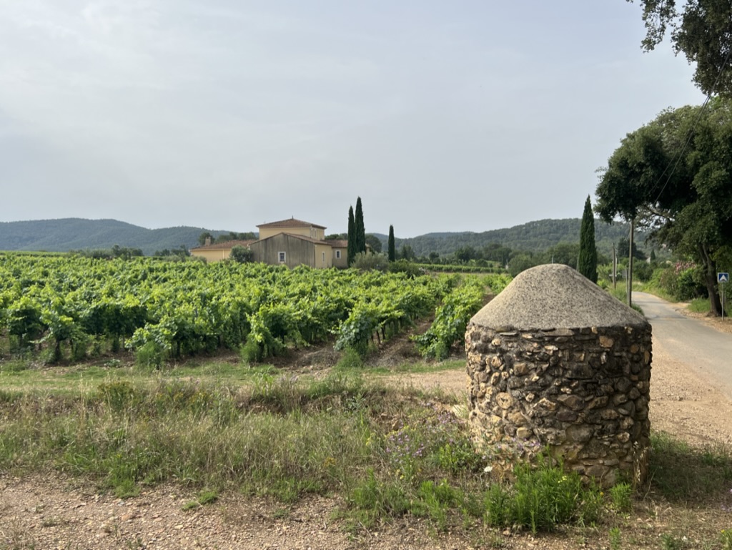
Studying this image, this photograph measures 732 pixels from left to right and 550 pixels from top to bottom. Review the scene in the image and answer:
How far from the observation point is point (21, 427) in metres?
6.45

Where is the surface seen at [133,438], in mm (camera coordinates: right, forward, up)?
(-2612, 5969, -1837)

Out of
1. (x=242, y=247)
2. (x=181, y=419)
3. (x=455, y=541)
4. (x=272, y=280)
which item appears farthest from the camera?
(x=242, y=247)

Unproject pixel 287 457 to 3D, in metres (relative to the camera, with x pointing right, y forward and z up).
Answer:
(-0.82, 5.56, -1.91)

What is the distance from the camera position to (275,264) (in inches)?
2159

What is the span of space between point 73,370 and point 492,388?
10.1 m

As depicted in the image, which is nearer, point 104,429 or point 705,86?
point 104,429

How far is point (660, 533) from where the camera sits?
4.23 metres

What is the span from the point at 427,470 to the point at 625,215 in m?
21.8

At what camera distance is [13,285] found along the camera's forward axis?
2062 centimetres

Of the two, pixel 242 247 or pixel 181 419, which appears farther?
pixel 242 247

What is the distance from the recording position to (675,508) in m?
4.76

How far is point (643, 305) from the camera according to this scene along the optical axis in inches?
1206

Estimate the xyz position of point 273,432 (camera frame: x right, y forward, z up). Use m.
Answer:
(-1.06, 6.08, -1.80)

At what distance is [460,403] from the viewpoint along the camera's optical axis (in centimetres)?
730

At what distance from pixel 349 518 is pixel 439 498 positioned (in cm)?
84

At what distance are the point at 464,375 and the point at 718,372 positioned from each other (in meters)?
6.21

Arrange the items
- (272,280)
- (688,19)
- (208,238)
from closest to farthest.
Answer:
1. (688,19)
2. (272,280)
3. (208,238)

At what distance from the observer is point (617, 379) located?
503 centimetres

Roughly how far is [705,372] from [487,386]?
9.33 metres

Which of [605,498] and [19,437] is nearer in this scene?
[605,498]

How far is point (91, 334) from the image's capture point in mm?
14055

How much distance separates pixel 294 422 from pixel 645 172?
65.8ft
